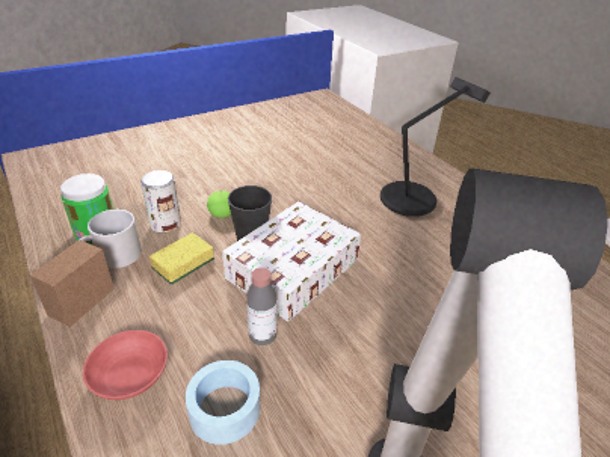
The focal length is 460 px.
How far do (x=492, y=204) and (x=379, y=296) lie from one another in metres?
0.672

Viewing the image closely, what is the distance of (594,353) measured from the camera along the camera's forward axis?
2.609ft

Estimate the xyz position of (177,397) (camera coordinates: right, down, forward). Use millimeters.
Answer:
(-192, 254, 709)

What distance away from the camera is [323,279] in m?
0.870

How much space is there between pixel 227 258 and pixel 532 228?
689mm

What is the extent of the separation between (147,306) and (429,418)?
1.814 ft

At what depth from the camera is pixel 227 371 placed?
0.701 meters

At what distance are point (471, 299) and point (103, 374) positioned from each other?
2.065 ft

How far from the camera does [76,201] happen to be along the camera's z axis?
2.942 ft

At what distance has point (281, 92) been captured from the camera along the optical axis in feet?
5.209

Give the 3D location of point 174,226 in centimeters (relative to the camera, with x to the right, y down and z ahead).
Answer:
(-28.2, -0.4, 100.5)

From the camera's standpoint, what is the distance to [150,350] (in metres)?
0.758

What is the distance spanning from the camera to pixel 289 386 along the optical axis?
0.728 meters

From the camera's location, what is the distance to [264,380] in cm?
73.5

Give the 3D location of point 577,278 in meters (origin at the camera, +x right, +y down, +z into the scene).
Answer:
(0.139, 0.025, 0.232)

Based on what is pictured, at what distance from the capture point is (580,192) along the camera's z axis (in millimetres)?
231
